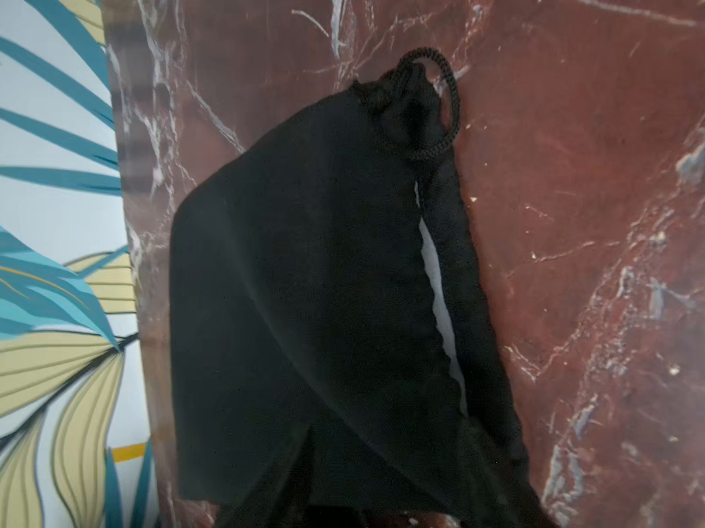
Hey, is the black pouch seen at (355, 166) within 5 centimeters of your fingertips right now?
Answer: No.
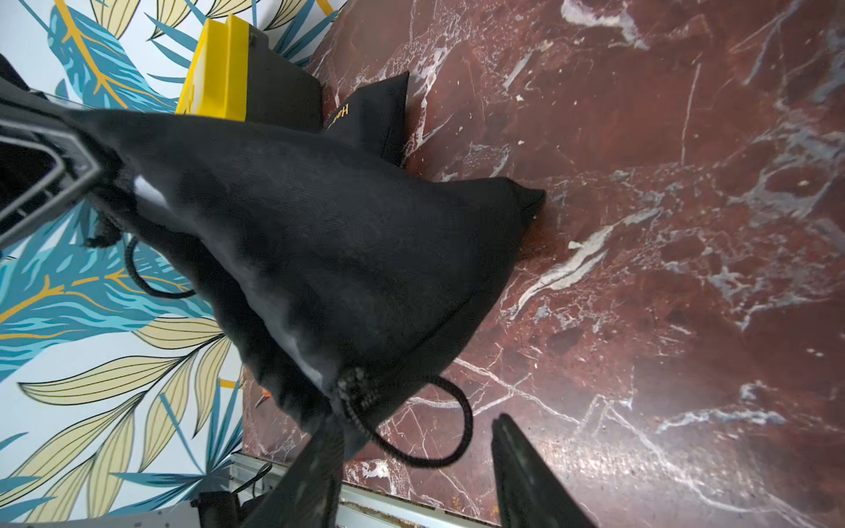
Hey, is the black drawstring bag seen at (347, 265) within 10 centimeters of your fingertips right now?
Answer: Yes.
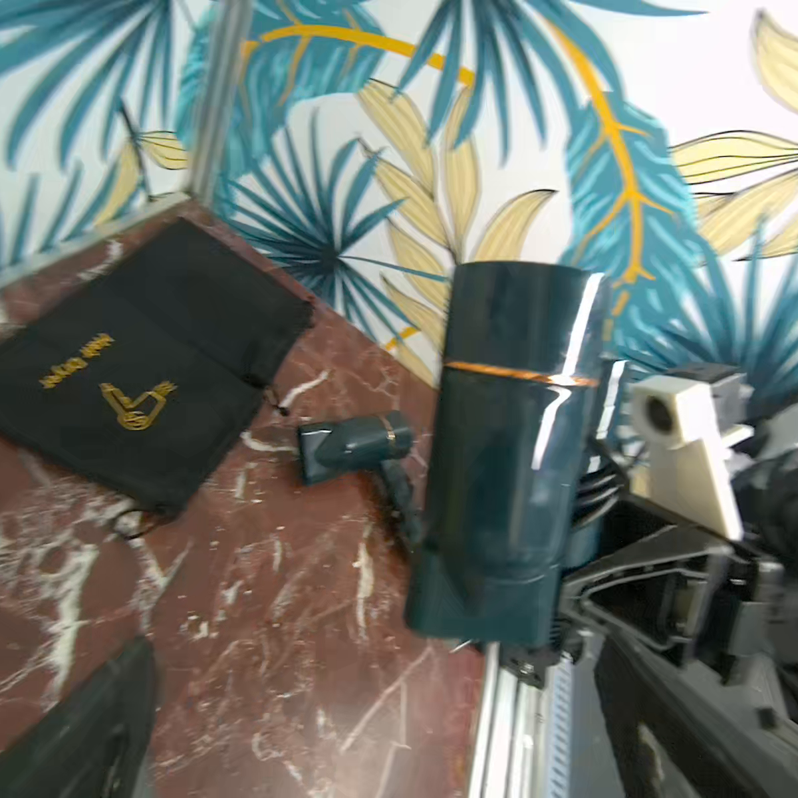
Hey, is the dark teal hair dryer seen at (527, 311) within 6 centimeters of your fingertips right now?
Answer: No.
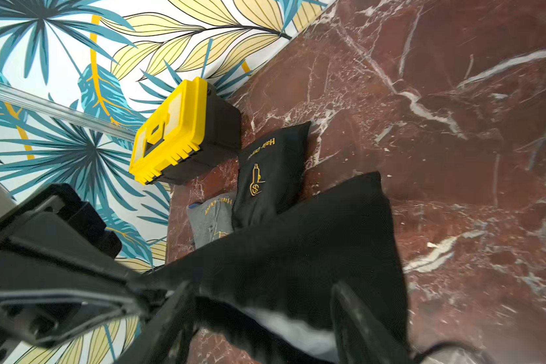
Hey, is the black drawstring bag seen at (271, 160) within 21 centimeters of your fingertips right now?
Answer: No.
